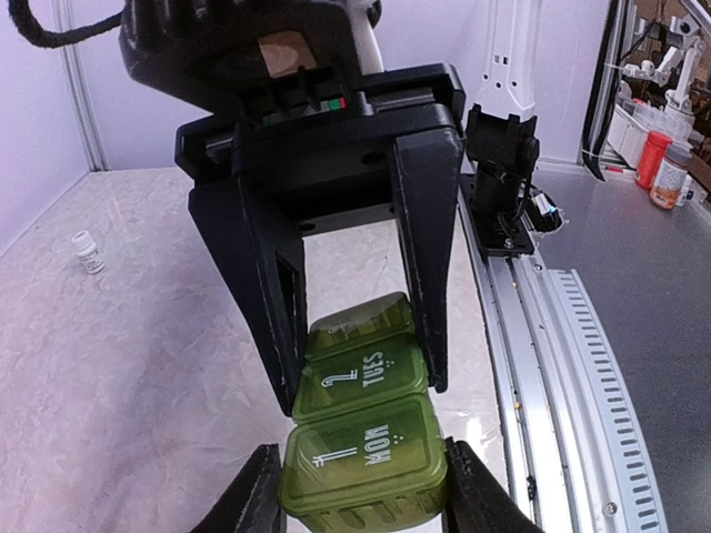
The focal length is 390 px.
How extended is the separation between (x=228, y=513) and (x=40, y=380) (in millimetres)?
380

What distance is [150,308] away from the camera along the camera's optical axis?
14.87 inches

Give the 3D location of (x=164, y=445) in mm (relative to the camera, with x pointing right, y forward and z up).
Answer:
(-151, 261, -140)

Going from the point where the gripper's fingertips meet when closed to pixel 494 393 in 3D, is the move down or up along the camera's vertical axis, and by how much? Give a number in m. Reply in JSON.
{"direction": "down", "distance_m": 0.055}

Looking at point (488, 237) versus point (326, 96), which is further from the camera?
point (488, 237)

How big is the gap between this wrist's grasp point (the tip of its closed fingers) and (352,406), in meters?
0.015

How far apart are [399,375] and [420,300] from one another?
2.2cm

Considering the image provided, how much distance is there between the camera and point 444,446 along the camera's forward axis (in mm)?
81

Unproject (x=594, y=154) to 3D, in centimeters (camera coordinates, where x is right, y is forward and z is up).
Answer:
(45.1, 62.9, 21.2)

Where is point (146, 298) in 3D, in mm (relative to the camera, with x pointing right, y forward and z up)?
(-232, 390, -34)

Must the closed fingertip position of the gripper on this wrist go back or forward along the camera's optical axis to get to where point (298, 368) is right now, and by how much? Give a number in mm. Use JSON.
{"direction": "forward", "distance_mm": 27}

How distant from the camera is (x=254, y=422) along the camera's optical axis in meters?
0.284

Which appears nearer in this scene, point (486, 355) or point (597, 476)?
point (597, 476)

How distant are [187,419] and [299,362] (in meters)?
0.219

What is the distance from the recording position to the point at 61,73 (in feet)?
1.841

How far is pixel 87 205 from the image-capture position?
0.556 m

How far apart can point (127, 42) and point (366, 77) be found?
84mm

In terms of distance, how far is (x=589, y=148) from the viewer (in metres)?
0.631

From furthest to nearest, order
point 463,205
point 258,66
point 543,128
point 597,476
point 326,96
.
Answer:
point 543,128
point 463,205
point 597,476
point 326,96
point 258,66

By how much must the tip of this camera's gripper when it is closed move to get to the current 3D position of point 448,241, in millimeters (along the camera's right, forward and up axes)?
(25, 15, 58)

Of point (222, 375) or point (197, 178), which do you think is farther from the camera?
point (222, 375)

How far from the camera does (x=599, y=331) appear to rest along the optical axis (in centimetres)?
34.6

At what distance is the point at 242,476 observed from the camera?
7.5cm

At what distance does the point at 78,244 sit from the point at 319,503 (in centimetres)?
46.6

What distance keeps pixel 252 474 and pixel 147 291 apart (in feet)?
1.265

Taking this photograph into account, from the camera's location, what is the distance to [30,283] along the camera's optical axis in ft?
1.325

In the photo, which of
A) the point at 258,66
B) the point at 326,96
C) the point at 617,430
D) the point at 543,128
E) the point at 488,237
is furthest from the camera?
the point at 543,128
